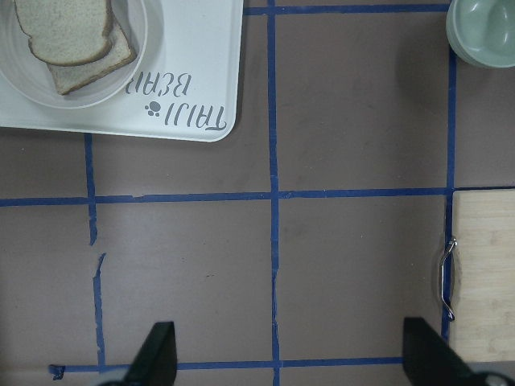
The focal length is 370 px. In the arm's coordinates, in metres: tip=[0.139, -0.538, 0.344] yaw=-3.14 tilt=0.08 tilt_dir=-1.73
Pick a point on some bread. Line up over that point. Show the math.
Bread: pixel (56, 26)
Going straight down, the gripper lands at: (266, 227)
Gap right in the picture ≈ -0.241 m
Gap up in the picture ≈ 0.248 m
Picture right, in the arm's axes = (cos(yaw), sin(yaw)) = (cos(-3.14), sin(-3.14)) = (-1.000, -0.002)
Picture up, in the arm's axes = (-sin(yaw), cos(yaw)) = (0.002, -1.000)
Move = gap right × picture right + gap up × picture up = -0.241 × (-1.000, -0.002) + 0.248 × (0.002, -1.000) = (0.241, -0.248) m
Target = tip + move = (0.139, -0.538) + (0.241, -0.248) = (0.380, -0.786) m
Length of the move = √(0.241² + (-0.248)²) = 0.346 m
Already lined up (within 0.02 m)? 0.346 ≥ 0.02, so no
